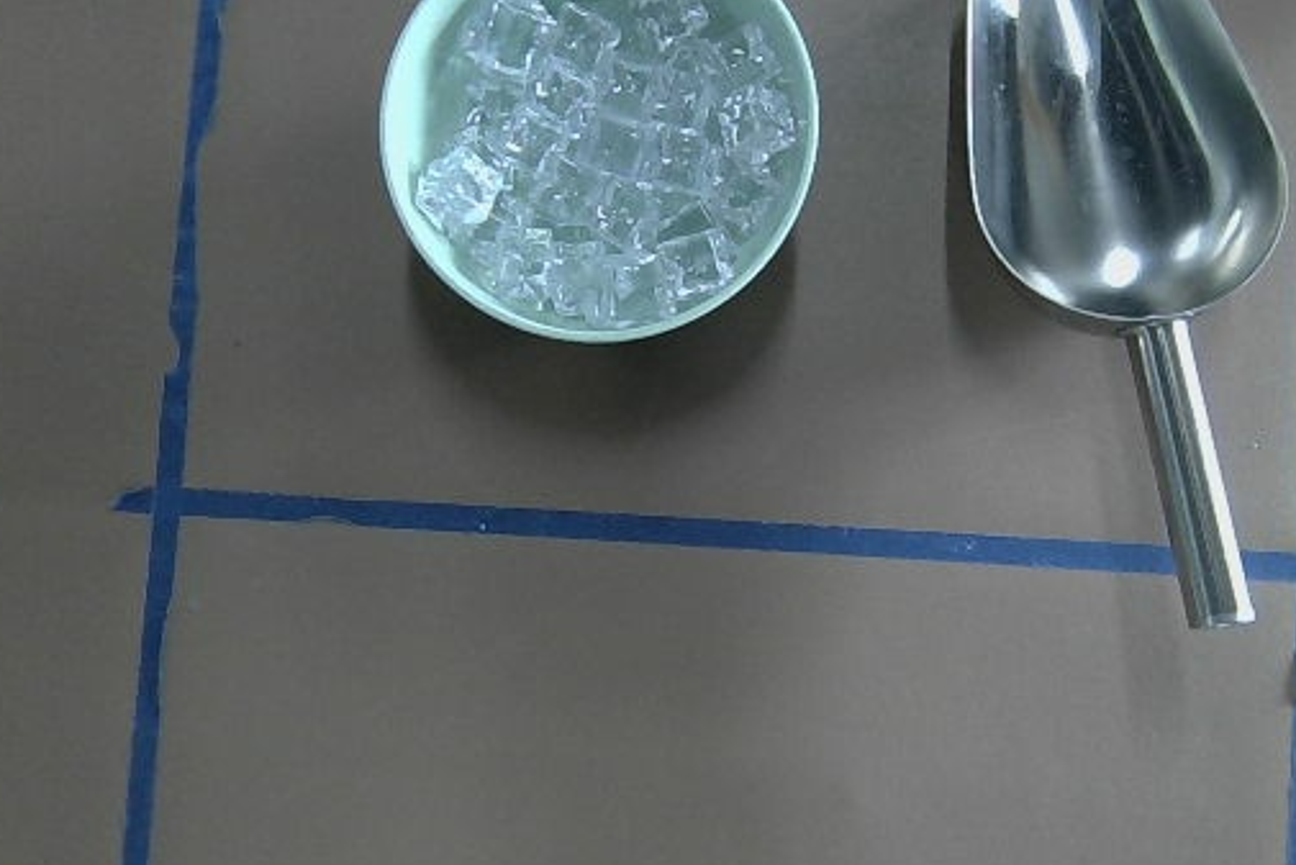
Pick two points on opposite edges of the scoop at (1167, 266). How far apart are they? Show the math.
True size ≈ 7.6 cm
Opposite edges: (1062, 313), (1285, 214)
Size in pixels = √((1285 - 1062)² + (313 - 214)²) = 244 px
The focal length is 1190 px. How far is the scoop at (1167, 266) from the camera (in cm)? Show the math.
Depth = focal length · true size / size in pixels = 1190 · 7.6 / 244 = 37.1 cm
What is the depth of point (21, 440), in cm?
42.2
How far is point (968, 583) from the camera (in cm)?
41.0
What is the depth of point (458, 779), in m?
0.412
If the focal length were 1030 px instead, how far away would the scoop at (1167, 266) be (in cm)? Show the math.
Depth = focal length · true size / size in pixels = 1030 · 7.6 / 244 = 32.1 cm
